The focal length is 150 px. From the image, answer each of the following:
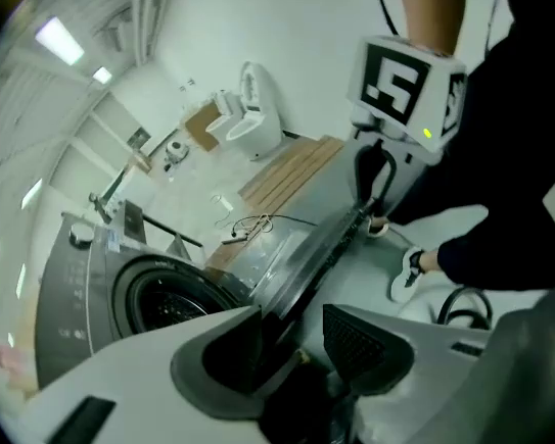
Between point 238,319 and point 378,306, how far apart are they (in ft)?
2.589

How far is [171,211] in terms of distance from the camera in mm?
2077

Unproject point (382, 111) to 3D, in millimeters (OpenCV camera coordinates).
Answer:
(83, -92, 95)

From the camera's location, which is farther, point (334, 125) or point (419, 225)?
point (334, 125)

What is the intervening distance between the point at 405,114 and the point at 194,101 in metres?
5.012

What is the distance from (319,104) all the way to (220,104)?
172.9 cm

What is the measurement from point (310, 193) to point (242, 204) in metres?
0.809

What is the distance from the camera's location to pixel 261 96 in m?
1.368

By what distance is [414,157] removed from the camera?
0.367 feet

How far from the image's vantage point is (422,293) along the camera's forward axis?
20.41 inches

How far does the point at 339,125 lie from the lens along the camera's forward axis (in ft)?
3.950

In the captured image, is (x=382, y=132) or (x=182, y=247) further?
(x=182, y=247)

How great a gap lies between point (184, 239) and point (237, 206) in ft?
2.005

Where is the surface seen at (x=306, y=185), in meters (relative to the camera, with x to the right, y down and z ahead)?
(0.198, -0.260, 1.058)

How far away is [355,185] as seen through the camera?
0.194 m

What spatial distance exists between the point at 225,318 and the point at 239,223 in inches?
41.43

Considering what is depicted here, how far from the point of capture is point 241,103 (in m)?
2.010

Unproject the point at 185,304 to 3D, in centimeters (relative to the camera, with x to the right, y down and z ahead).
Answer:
(-36.7, 31.8, 51.4)

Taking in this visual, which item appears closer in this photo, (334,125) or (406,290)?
(406,290)

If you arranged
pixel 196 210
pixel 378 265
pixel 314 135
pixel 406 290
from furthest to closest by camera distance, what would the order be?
pixel 196 210 → pixel 314 135 → pixel 378 265 → pixel 406 290

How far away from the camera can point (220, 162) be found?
86.37 inches

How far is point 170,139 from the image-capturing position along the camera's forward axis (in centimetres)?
409.5

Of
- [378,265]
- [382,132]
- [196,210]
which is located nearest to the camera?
[382,132]
